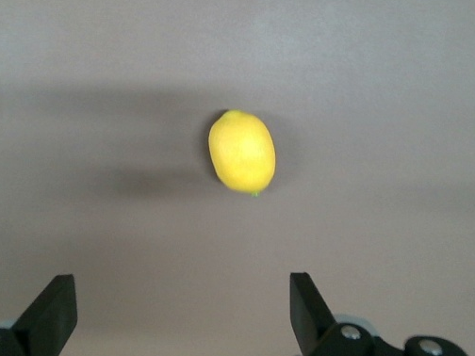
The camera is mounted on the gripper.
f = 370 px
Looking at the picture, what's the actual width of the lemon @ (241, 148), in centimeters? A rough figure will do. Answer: 6 centimeters
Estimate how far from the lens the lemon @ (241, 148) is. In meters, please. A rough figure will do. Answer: 0.34 meters
